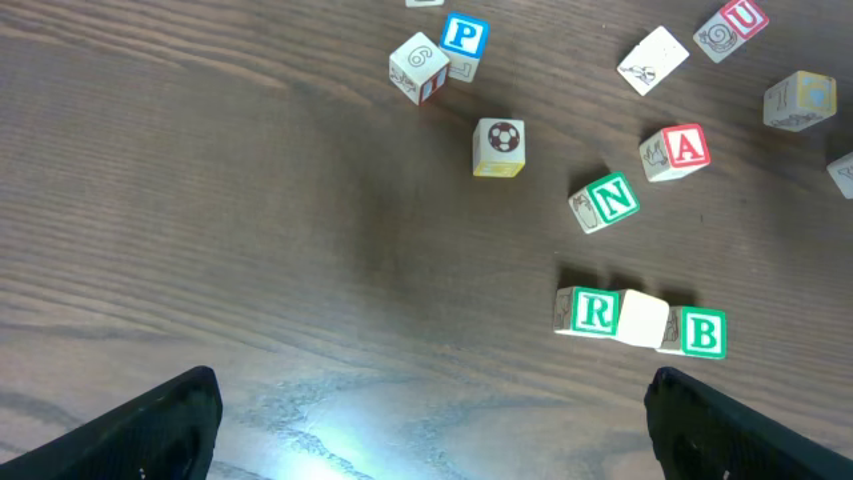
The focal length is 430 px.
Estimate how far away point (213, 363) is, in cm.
27.2
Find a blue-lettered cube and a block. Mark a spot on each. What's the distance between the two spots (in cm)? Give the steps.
Blue-lettered cube: pixel (467, 31), depth ~ 29.6 cm
Block: pixel (656, 58), depth ~ 30.7 cm
Offset across the image ~ 13.7 cm
Depth offset = 30.7 - 29.6 = 1.1 cm
Distance = sqrt(offset across the image**2 + depth offset**2) = sqrt(13.7**2 + 1.1**2) = 13.7 cm
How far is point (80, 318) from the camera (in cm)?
27.0
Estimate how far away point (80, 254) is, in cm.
27.8
